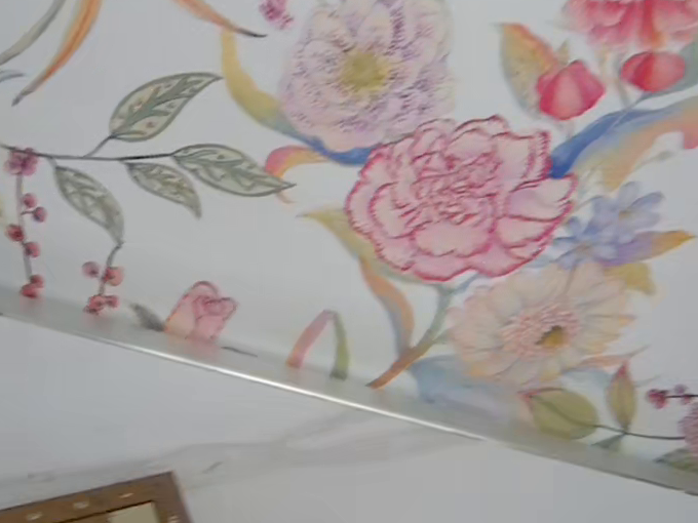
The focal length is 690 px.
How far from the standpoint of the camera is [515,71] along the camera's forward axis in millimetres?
474

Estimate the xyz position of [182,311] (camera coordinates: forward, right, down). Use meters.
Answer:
(0.556, -0.139, 0.037)

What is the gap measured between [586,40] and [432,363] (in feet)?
0.85

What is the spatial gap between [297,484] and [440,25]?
30.0cm

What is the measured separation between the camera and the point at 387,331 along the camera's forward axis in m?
0.57

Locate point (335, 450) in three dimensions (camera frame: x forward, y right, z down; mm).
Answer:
(507, -14, 124)

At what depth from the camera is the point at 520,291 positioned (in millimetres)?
562

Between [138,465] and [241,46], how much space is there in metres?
0.27

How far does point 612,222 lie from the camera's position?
0.54m

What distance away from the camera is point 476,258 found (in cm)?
54.6

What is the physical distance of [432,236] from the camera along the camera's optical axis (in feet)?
1.75

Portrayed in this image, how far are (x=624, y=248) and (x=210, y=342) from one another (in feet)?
1.07

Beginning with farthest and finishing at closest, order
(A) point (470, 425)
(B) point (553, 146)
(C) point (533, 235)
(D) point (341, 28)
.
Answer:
(A) point (470, 425) > (C) point (533, 235) > (B) point (553, 146) > (D) point (341, 28)

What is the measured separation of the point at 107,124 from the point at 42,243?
0.375ft

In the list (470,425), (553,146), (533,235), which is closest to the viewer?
(553,146)

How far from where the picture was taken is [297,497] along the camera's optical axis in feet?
1.53

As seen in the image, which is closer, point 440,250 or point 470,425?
point 440,250

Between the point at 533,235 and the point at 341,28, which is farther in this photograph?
the point at 533,235

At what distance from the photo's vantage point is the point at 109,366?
496mm

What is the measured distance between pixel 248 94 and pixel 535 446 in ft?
1.13

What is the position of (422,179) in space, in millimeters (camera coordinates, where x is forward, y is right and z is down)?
(511, 49, -57)

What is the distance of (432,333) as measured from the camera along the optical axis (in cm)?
57.7

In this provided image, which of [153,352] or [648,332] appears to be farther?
[648,332]
